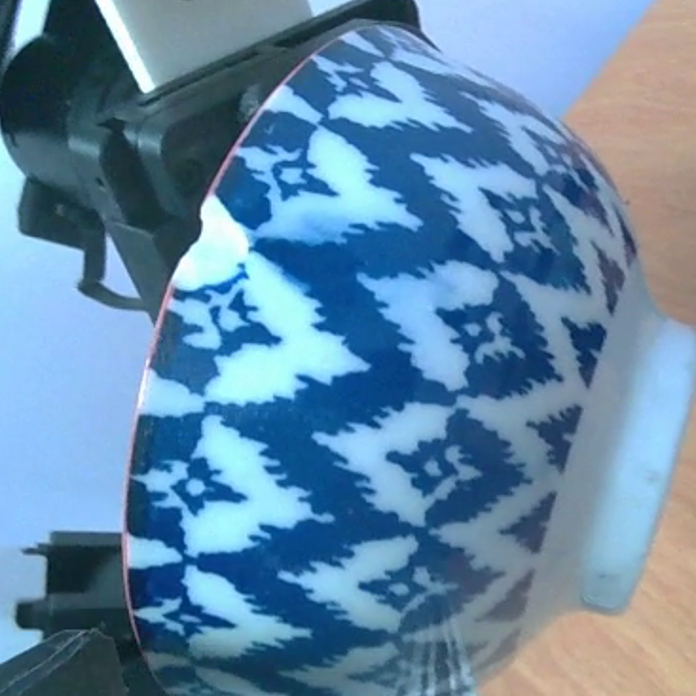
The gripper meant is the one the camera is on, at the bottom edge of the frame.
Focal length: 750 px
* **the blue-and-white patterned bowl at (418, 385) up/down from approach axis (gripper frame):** 4cm up
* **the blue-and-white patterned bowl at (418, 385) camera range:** 8cm
